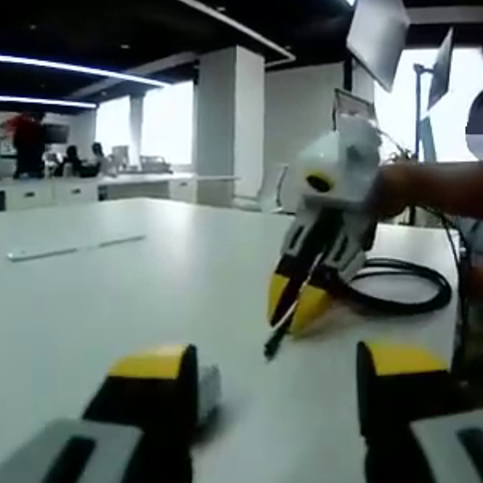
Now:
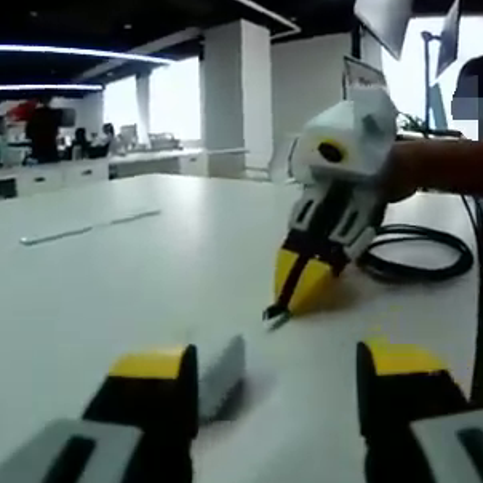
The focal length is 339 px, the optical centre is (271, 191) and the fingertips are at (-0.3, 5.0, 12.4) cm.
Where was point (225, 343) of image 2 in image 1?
[208, 368]
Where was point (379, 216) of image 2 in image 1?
[370, 241]
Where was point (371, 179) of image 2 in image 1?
[359, 206]
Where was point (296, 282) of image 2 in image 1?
[289, 306]
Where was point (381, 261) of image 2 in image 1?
[361, 295]
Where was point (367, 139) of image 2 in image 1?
[352, 168]
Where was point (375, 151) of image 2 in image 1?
[361, 178]
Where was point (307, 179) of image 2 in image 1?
[298, 206]
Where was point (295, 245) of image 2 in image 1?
[286, 270]
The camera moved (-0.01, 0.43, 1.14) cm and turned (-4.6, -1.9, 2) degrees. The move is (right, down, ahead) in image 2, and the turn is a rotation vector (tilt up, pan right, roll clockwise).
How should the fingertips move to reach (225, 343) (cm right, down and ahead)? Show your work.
Match in image 1: (208, 368)
Lens distortion: too large to triangulate
Estimated depth ≈ 17.2 cm
Right of the camera ≈ -2.5 cm
Down from the camera ≈ 8.3 cm
From the fingertips = (right, down, depth) − fingertips = (-2.5, 8.3, 17.2) − (-0.3, 5.0, 12.4) = (-2.2, 3.3, 4.8) cm
Between the fingers? no
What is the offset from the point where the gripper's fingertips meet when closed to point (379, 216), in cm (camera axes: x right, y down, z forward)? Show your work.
Match in image 1: (370, 241)
Lens distortion: small
Corrected for the turn = (370, 241) rotated by (4.6, 1.9, -2) degrees = (383, 210)
Parallax in y = 210 − 216 = -6 px, too small to triangulate
Estimated depth ≈ 29.3 cm
Right of the camera ≈ 9.7 cm
Down from the camera ≈ 2.3 cm
From the fingertips = (right, down, depth) − fingertips = (9.7, 2.3, 29.3) − (-0.3, 5.0, 12.4) = (10.0, -2.7, 16.9) cm
Between the fingers? no
